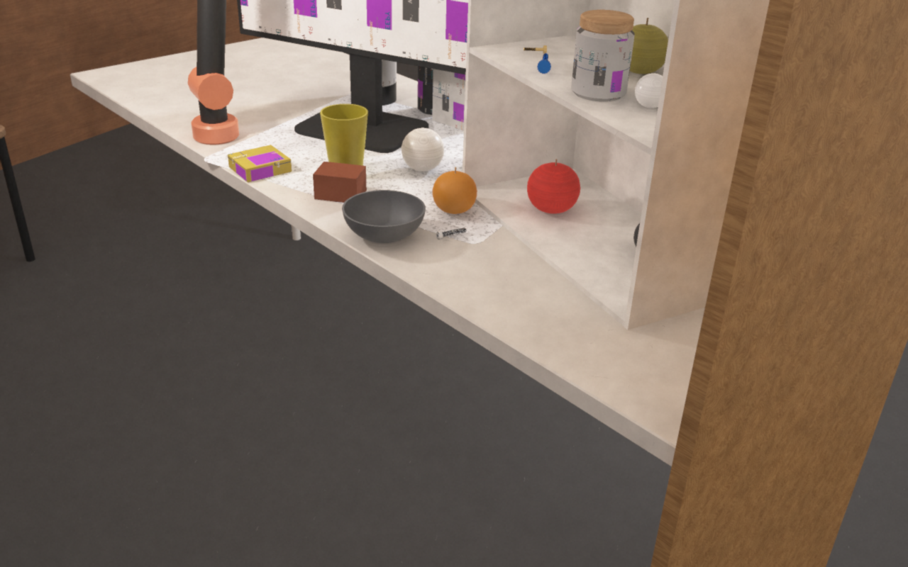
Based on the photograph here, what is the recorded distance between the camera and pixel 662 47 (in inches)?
46.71

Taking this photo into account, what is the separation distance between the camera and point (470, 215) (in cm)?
137.3

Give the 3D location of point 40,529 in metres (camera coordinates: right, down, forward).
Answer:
(-0.899, 0.535, 1.890)

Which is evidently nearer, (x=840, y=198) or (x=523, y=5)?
(x=840, y=198)

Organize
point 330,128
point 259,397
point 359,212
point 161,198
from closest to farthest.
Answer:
point 359,212, point 330,128, point 259,397, point 161,198

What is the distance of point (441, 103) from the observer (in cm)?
169.6

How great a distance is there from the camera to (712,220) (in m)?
1.082

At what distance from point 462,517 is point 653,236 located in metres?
1.103

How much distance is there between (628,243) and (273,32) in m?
0.825

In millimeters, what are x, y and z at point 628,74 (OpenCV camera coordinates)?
(224, -268, 1117)

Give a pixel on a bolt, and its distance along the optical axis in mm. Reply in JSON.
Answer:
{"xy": [544, 64], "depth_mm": 1207}

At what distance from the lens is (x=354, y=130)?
1427 mm

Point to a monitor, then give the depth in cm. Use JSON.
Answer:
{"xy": [367, 44], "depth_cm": 157.9}

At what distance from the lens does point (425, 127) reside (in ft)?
5.485

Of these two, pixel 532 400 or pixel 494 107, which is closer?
pixel 494 107

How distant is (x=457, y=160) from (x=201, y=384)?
1.150m

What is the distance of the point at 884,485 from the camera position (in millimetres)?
2081

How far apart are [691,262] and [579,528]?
101.3 cm

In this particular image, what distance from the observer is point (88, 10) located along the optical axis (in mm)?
3611
